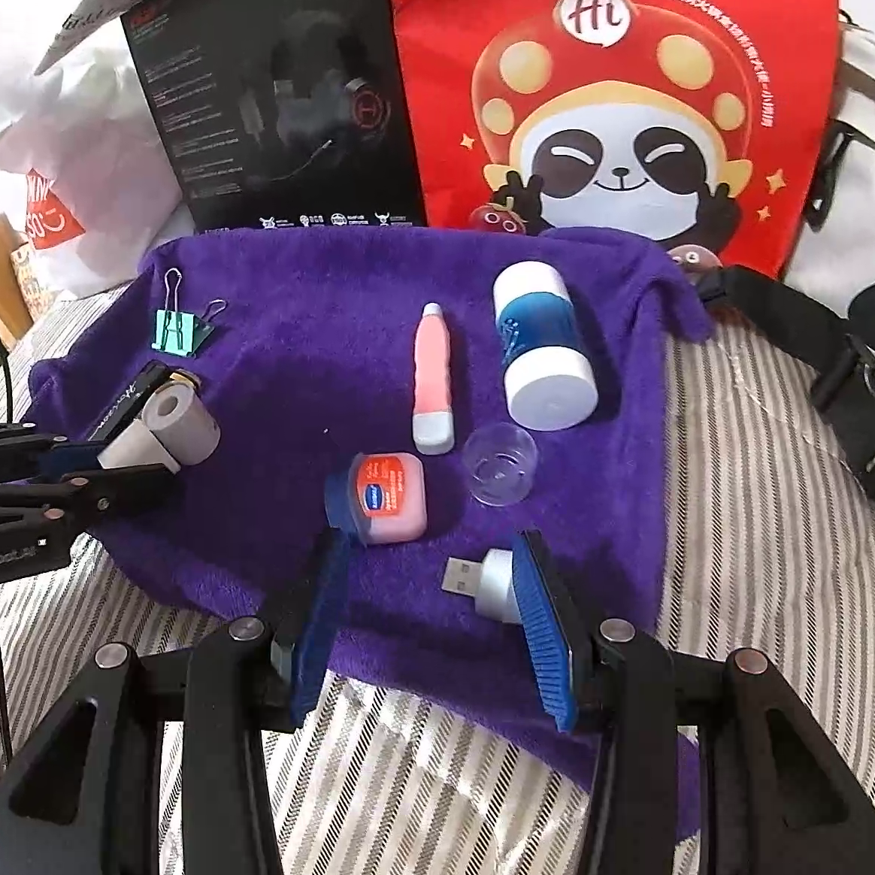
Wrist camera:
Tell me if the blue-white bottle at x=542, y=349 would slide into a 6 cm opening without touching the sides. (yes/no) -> Yes.
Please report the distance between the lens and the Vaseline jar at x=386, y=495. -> Depth: 15.9 cm.
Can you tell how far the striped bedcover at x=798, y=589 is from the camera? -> Looks like 13.2 cm.
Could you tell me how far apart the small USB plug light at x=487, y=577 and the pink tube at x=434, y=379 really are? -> Approximately 9.2 cm.
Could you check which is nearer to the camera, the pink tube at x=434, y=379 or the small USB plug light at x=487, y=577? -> The small USB plug light is closer.
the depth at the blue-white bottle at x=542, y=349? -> Its depth is about 17.0 cm.
